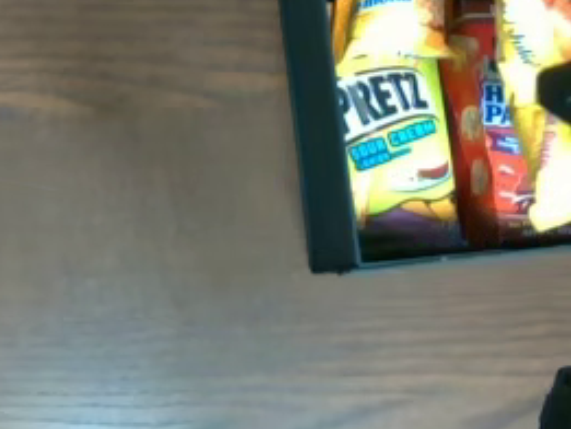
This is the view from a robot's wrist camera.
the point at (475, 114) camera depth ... 40.4 cm
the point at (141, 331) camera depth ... 40.3 cm
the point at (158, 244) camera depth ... 40.9 cm
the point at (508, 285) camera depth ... 44.8 cm
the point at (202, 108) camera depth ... 42.2 cm
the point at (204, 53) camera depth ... 42.5 cm
